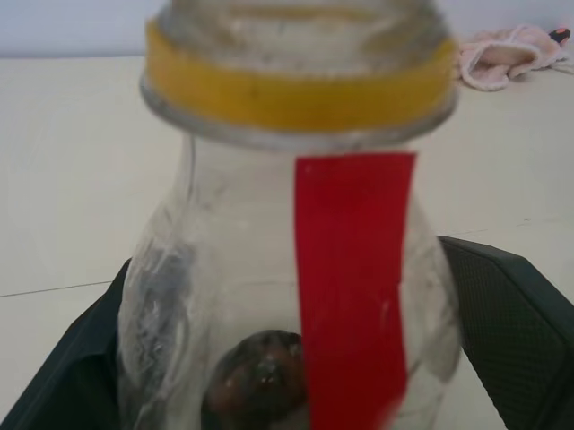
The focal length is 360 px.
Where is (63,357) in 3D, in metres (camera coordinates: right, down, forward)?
(-0.039, 0.024, 0.062)

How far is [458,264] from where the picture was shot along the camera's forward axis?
83 millimetres

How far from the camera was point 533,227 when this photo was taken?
231 mm

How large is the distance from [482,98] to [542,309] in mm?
417

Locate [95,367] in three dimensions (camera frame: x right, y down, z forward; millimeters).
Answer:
(-34, 26, 63)

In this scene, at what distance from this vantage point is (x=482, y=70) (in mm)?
434

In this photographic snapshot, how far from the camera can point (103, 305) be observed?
0.072 m

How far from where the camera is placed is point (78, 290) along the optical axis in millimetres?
181

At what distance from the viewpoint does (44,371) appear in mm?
61

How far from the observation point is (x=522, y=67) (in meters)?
0.430

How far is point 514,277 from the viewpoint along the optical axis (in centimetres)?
6.8

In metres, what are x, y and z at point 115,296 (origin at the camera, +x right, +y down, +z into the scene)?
(-0.036, 0.016, 0.075)

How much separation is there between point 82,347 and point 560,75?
611 millimetres

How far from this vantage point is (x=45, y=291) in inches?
7.11
